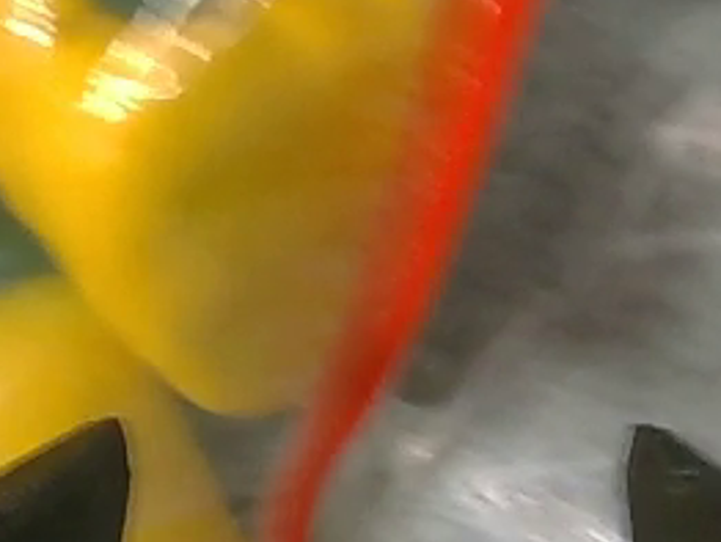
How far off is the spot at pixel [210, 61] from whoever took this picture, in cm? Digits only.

14.5

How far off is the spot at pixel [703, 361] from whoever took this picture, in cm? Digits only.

20.5

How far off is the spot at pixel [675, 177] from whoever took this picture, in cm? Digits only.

20.9

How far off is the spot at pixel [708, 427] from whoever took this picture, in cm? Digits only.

20.4

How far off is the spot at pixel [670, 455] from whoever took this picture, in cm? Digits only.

12.6

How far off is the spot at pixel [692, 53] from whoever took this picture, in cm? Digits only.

20.8

